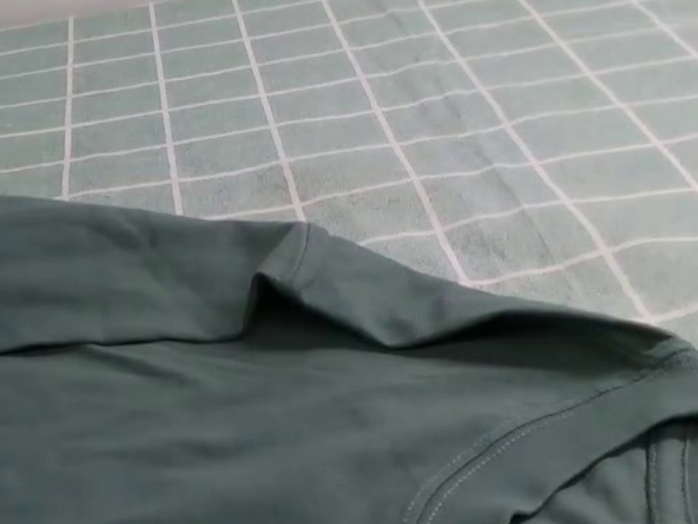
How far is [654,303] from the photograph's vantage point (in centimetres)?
43.9

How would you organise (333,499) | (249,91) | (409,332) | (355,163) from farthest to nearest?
(249,91), (355,163), (409,332), (333,499)

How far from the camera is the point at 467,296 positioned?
16.89 inches

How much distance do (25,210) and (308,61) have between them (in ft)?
0.733

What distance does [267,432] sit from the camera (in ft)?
1.267

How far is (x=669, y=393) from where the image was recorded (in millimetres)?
382

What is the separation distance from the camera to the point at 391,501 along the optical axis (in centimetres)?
35.4

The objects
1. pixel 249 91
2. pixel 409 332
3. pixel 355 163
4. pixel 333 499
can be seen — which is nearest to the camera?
pixel 333 499

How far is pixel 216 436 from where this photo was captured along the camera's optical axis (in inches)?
15.22

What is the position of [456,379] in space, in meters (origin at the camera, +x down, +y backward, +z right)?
(0.037, -0.403, 0.034)

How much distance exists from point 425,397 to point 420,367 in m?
0.018

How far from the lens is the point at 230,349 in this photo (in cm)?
43.1

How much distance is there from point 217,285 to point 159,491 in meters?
0.107

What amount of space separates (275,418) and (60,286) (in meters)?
0.112

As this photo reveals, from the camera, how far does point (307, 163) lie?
1.844 ft

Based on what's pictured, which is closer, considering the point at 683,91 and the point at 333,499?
the point at 333,499

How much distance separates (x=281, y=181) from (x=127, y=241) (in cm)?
9.8

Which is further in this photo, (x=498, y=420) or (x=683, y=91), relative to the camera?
(x=683, y=91)

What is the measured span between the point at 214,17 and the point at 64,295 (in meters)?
0.329

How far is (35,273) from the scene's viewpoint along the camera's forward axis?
1.511 ft

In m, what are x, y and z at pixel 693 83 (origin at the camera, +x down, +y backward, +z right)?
(-0.077, -0.587, 0.149)

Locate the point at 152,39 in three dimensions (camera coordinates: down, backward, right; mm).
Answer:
(-128, -722, -112)

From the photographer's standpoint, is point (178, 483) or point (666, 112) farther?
point (666, 112)
